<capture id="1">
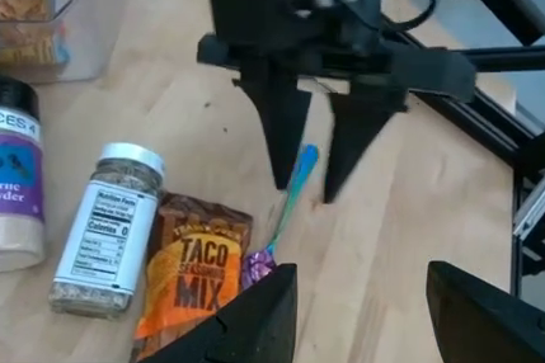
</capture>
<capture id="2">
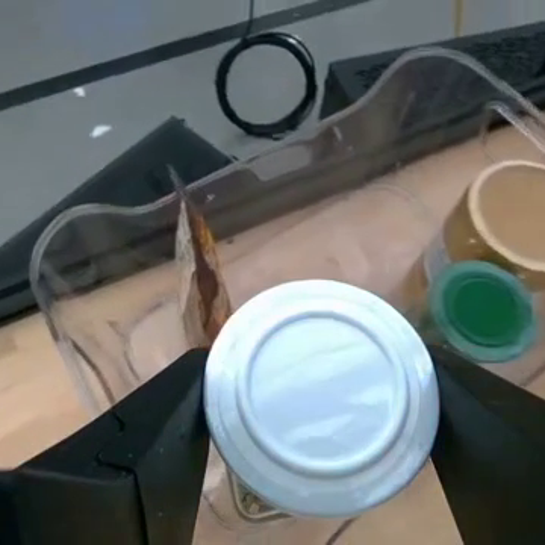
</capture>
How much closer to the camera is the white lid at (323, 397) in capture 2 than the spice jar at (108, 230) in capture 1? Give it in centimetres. 15
